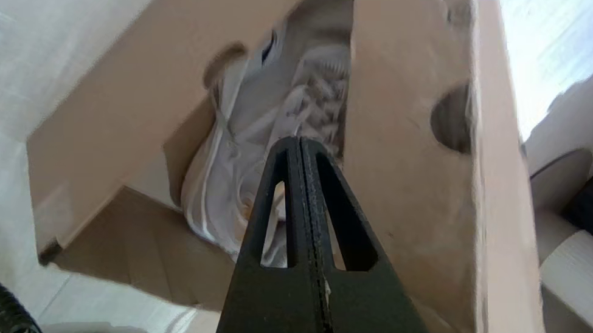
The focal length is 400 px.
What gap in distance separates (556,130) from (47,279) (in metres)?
0.816

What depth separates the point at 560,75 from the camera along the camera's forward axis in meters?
0.613

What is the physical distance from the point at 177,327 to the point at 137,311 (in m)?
0.085

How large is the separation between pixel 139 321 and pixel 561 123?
2.479 ft

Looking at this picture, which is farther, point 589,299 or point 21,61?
point 589,299

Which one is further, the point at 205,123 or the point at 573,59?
the point at 573,59

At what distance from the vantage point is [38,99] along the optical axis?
0.935 ft

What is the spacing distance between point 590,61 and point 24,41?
0.743 metres

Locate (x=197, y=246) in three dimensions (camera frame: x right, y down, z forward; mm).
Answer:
(-98, 78, 384)

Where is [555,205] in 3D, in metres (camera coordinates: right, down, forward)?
(0.616, 0.094, 0.997)

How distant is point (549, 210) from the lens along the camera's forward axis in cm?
98.0

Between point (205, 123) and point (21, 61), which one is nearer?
point (21, 61)

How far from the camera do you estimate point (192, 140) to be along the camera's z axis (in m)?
0.368

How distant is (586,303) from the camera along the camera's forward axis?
838 mm

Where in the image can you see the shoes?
(239,143)

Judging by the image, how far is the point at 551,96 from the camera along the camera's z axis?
0.646 meters

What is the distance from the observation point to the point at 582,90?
0.689 meters

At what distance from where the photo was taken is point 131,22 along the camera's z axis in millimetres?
281
